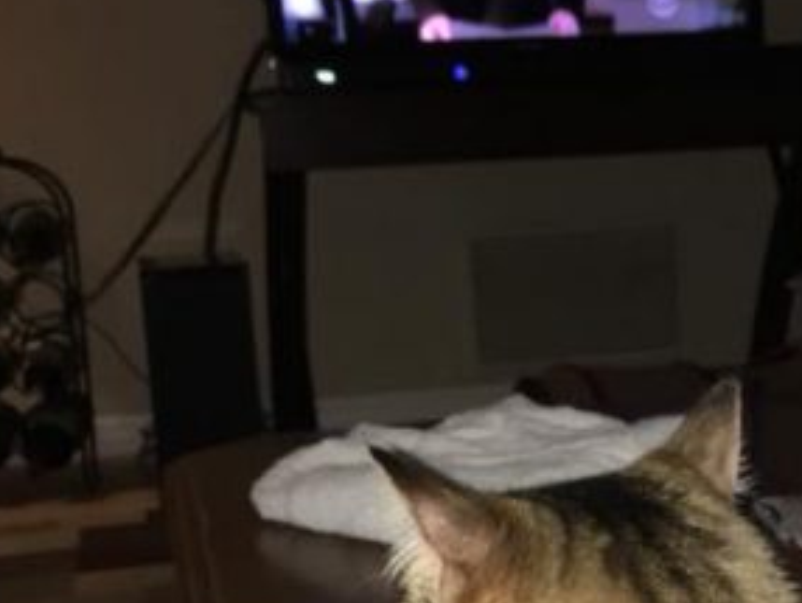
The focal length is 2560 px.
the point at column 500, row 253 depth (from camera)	14.0 feet.
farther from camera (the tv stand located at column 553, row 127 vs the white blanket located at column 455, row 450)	The tv stand.
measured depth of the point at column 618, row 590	5.7 feet.
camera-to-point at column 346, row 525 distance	7.0 feet.
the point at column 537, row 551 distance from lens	5.7 feet.
